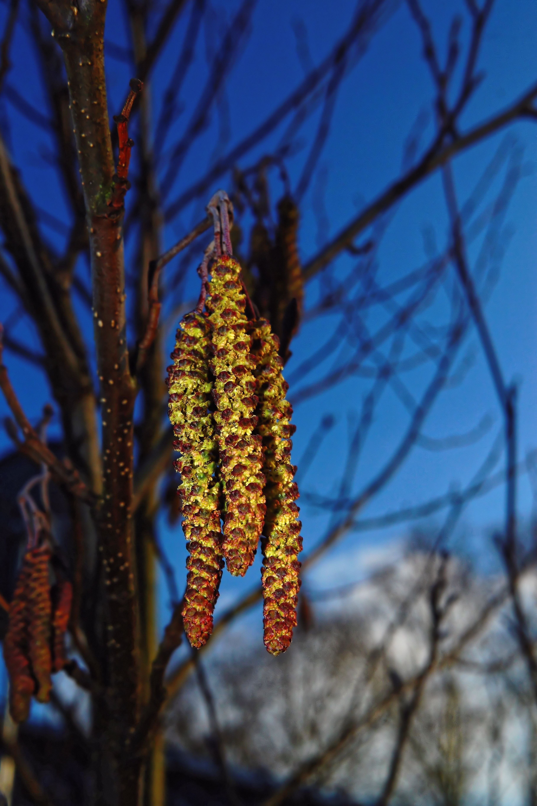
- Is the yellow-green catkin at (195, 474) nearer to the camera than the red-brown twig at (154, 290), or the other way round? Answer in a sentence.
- Comparing the red-brown twig at (154, 290) and the yellow-green catkin at (195, 474), the smaller distance from the camera belongs to the yellow-green catkin.
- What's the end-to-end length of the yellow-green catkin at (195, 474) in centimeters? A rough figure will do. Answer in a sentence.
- At its longest, the yellow-green catkin at (195, 474) measures roughly 6 centimeters.
